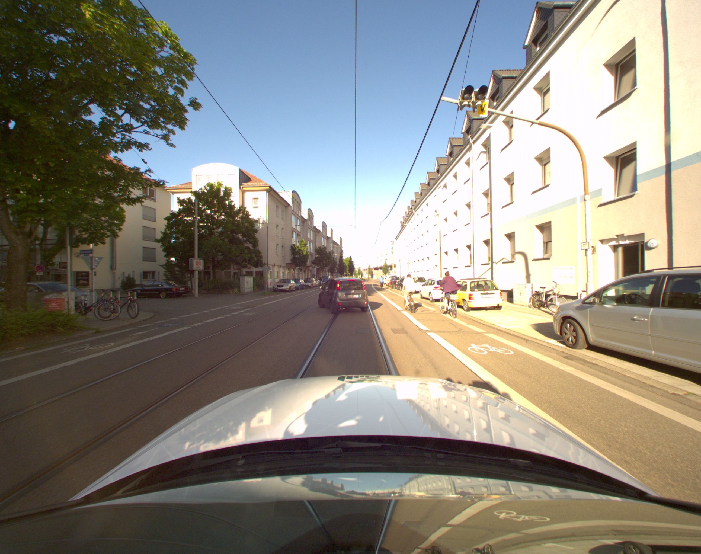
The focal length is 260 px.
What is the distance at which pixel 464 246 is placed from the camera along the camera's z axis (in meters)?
19.6

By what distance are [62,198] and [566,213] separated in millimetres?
16230

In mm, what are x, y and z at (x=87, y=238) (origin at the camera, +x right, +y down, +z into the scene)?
(-26546, -3839, 27094)

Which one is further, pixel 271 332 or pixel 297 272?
pixel 297 272

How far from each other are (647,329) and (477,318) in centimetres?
567

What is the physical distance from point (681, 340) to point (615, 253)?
6.63 metres

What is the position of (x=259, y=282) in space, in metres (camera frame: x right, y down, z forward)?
(-10.42, 0.59, 30.62)

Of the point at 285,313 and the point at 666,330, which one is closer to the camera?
the point at 666,330

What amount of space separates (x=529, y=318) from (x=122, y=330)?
13260 millimetres

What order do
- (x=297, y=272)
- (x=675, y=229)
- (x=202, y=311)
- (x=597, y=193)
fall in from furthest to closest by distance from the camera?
(x=297, y=272), (x=202, y=311), (x=597, y=193), (x=675, y=229)

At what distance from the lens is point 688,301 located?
3.71 m

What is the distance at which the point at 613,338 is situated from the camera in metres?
4.57

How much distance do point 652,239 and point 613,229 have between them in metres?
1.25

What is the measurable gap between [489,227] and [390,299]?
24.8ft

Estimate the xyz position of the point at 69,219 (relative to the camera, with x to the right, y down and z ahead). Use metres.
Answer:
(-7.91, -1.59, 7.55)

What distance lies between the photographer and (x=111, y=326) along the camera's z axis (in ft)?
27.8

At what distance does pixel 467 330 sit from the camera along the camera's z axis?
768 cm

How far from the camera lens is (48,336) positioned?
282 inches

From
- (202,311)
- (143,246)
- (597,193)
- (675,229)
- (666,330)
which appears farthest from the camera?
(143,246)

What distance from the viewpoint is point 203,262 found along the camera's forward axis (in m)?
23.8

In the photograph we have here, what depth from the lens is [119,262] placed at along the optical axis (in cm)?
3210

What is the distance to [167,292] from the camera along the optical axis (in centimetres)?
2151
